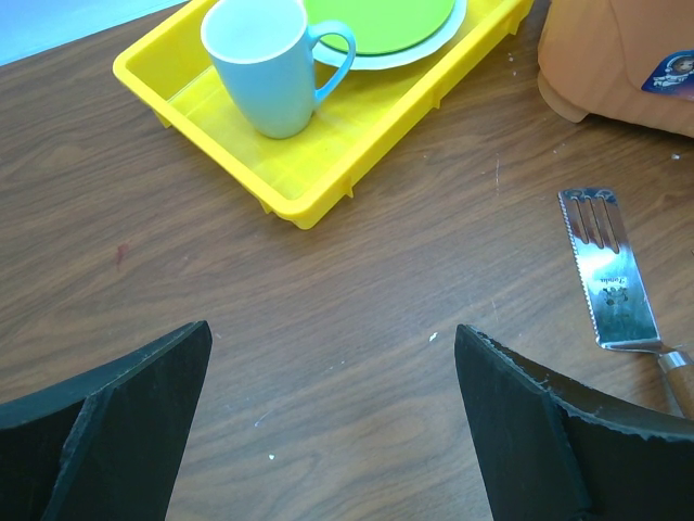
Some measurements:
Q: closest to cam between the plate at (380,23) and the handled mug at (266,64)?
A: The nearer one is the handled mug.
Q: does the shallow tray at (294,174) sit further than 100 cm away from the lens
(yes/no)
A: no
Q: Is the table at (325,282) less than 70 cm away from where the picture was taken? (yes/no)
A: yes
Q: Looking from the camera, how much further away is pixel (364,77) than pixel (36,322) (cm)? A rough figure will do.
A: Around 7 cm, I think.
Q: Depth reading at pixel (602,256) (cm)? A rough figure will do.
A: Estimated at 34 cm.
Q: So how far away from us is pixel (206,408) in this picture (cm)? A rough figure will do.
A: The camera is 32 cm from pixel (206,408).
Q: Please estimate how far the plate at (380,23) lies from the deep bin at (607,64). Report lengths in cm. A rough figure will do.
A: Best guess: 20 cm.
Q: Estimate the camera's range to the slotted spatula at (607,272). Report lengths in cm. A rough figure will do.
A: Estimated at 34 cm.
